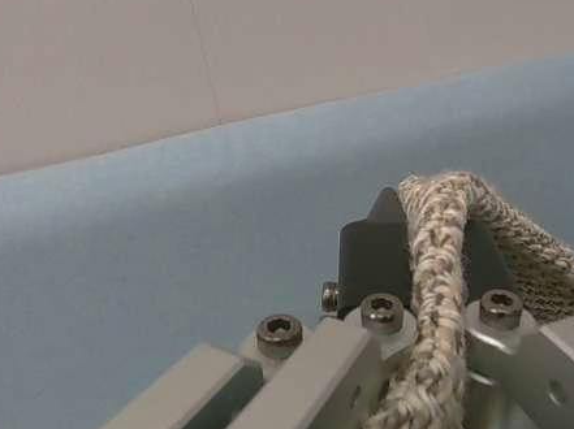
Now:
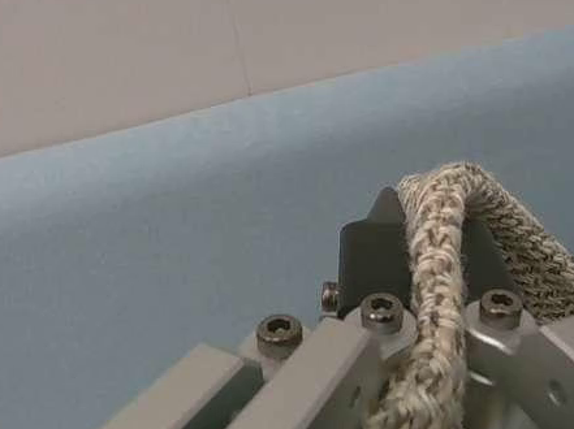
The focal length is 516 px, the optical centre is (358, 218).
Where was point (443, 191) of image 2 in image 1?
moved
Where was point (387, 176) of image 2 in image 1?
[349, 201]
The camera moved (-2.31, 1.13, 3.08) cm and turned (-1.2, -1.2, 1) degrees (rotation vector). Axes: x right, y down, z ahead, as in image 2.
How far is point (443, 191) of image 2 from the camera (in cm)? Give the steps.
Same point in image 1: it moved, so can't triangulate
Depth ≈ 17.6 cm
